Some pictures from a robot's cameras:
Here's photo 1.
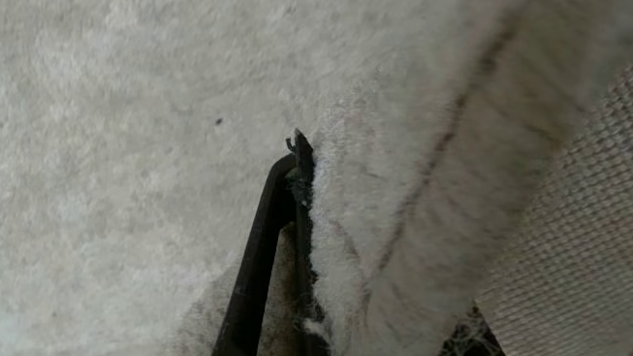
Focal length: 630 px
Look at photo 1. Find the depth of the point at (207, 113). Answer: The depth is 30.5 cm.
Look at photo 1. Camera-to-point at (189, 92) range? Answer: I'd say 30.0 cm.
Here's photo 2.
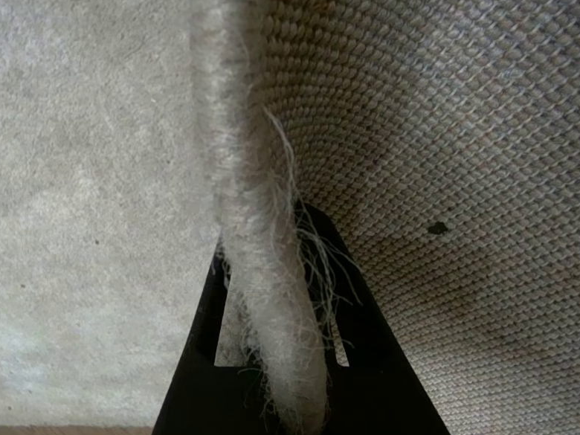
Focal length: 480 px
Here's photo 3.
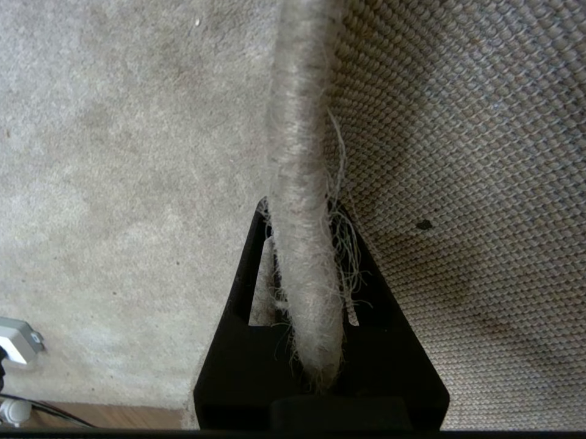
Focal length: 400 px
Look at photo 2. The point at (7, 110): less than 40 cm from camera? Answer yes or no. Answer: yes
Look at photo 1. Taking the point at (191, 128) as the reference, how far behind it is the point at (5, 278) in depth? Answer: By about 5.8 cm.
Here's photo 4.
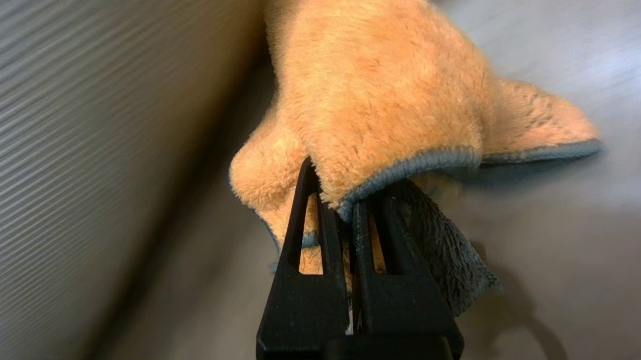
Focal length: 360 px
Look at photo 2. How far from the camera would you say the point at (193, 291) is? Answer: 35.8 cm from the camera.
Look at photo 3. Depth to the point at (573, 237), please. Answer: Approximately 19.5 cm.
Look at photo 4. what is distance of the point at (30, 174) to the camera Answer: 15.0 cm, roughly.
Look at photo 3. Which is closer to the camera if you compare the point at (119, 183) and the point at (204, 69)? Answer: The point at (204, 69) is nearer the lens.
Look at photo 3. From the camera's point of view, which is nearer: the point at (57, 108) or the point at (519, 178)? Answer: The closer one is the point at (519, 178).
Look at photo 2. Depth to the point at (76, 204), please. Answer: The camera is 32.6 cm from the point at (76, 204).
